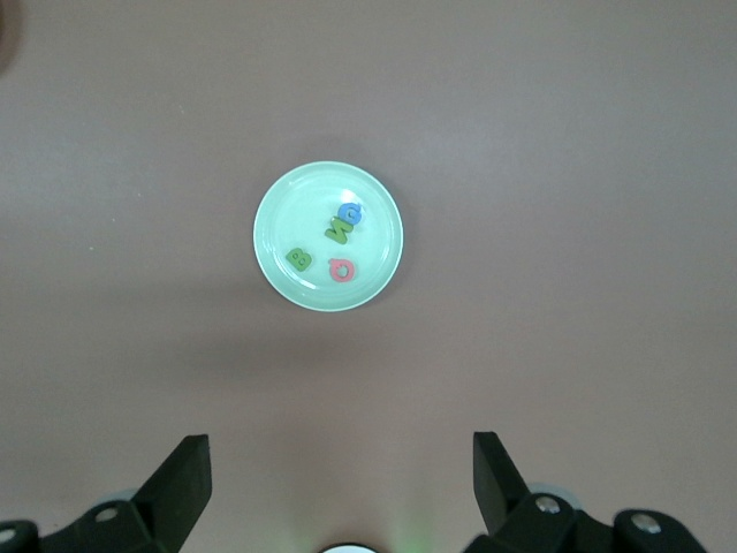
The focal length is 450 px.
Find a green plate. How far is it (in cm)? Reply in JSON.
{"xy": [328, 236], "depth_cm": 61.2}
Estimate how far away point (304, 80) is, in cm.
58.3
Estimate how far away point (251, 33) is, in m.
0.575
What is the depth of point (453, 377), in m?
0.644
